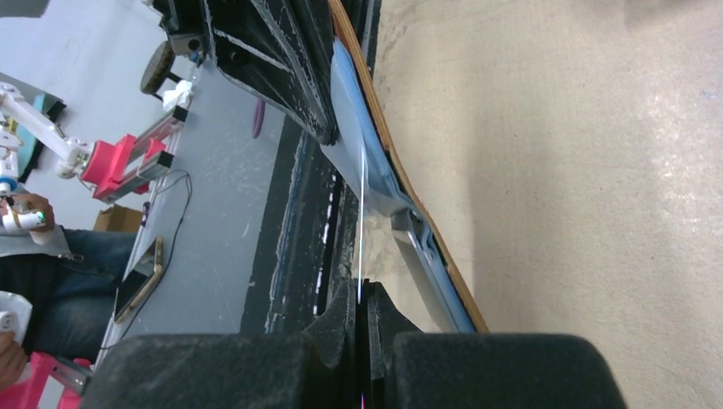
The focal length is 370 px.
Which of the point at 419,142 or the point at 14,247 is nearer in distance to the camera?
the point at 419,142

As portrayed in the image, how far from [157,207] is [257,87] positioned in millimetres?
631

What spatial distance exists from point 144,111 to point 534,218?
2.938 metres

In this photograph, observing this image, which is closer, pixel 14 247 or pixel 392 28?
pixel 392 28

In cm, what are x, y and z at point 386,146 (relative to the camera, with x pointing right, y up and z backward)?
(0.7, 2.6, -15.2)

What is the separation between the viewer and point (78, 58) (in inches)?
93.29

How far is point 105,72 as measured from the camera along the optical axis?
8.068ft

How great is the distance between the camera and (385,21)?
39.9 centimetres

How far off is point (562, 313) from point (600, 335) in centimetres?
2.0

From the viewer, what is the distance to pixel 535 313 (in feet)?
0.663

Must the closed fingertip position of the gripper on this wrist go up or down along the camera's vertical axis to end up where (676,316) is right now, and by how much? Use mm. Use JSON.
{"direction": "down", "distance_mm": 21}

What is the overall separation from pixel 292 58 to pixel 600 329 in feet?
0.632

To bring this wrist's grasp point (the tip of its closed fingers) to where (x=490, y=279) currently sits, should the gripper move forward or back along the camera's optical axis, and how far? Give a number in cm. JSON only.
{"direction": "forward", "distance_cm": 7.8}

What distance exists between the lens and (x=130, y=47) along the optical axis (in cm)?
261.5

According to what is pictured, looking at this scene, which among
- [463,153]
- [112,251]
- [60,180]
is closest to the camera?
[463,153]

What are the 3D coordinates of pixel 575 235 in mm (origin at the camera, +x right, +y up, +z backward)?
(113, -14, -201)

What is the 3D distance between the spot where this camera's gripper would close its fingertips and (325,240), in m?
0.199

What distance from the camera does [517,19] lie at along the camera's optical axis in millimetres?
277

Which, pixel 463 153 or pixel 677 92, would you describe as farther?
pixel 463 153

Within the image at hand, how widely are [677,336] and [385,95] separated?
0.283m

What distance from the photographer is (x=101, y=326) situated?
2.876ft

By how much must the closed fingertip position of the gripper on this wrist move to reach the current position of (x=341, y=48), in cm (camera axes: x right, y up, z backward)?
(-0.9, 9.3, -0.5)

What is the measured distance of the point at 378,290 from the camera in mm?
121

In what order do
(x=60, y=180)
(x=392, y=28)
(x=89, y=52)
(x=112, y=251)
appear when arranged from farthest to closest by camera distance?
(x=89, y=52)
(x=60, y=180)
(x=112, y=251)
(x=392, y=28)

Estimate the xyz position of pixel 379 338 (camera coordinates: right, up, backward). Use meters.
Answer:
(0.002, -0.028, -0.081)

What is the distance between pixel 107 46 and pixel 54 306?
7.869ft

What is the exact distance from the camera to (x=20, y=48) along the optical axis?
2174mm
